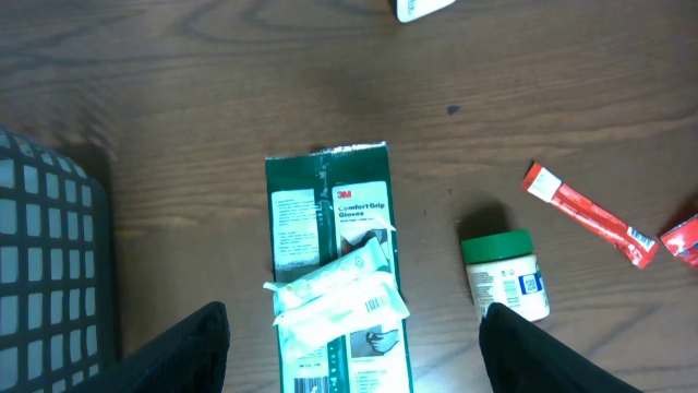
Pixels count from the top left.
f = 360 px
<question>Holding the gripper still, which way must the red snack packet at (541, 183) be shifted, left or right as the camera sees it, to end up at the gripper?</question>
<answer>Left</answer>
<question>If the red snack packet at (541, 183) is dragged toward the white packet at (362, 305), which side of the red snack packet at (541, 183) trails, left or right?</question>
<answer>Right</answer>
